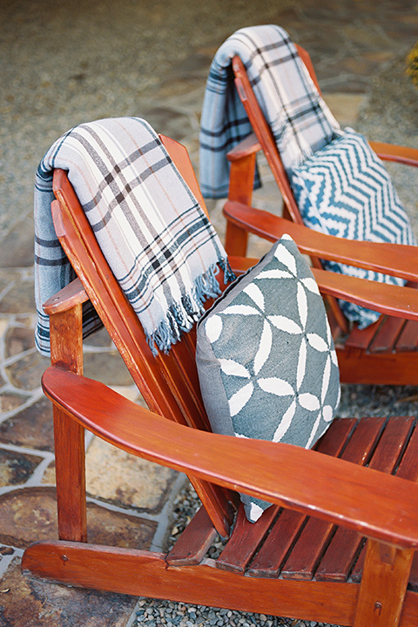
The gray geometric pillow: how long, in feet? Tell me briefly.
Estimated 1.6 feet.

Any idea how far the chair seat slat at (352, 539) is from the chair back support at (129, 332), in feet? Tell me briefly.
~1.7 feet

